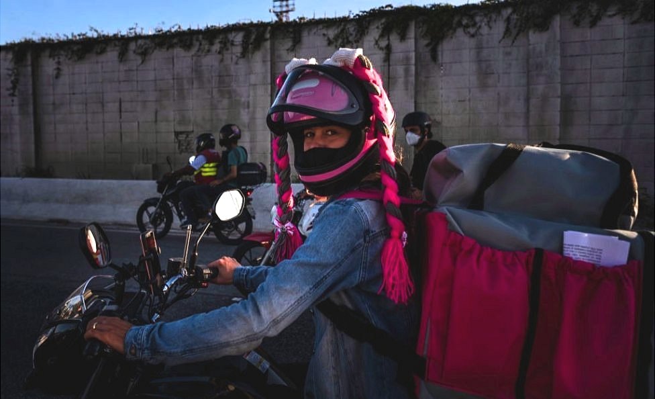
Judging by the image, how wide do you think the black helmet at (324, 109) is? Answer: I'd estimate 28 centimetres.
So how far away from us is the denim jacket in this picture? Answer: The camera is 137 centimetres from the denim jacket.
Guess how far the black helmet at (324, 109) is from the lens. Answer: The depth is 152 centimetres.
